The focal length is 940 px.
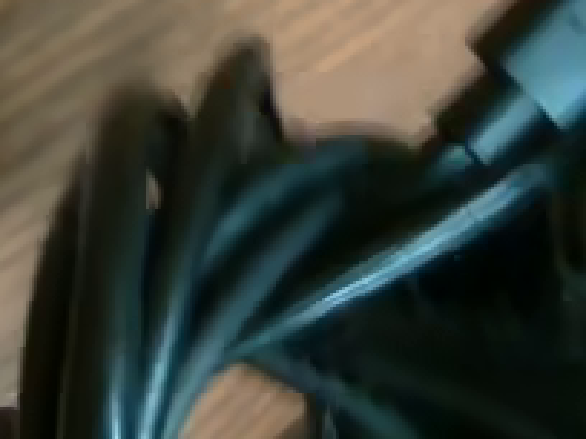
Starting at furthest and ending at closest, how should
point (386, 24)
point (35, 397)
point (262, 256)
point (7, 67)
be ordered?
1. point (386, 24)
2. point (7, 67)
3. point (262, 256)
4. point (35, 397)

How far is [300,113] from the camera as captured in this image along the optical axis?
0.289 m

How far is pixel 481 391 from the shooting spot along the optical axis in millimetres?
126

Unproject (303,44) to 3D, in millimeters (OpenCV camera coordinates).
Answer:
(2, -52, 282)

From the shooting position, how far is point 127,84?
0.226 meters

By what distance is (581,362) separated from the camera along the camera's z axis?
0.123 m

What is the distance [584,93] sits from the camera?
15.2 cm

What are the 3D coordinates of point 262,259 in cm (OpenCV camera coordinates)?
(-0.4, 0.5, 11.7)

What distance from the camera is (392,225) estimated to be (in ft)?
0.430

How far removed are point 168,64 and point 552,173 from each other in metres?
0.121

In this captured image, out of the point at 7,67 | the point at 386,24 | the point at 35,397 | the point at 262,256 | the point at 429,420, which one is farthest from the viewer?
the point at 386,24

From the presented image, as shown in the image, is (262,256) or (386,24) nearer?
(262,256)

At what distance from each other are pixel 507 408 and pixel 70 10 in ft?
0.428

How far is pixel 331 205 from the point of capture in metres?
0.129

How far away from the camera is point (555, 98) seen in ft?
0.491

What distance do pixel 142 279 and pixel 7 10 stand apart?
0.401 ft

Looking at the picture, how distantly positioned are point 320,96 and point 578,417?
18.7 centimetres

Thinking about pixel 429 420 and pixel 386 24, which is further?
pixel 386 24

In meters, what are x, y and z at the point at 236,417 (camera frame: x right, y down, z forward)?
(-0.019, 0.062, 0.302)

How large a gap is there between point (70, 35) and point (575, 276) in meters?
0.125

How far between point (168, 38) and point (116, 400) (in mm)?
165

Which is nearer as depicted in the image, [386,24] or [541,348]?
[541,348]

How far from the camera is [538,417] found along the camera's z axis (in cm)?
12.3
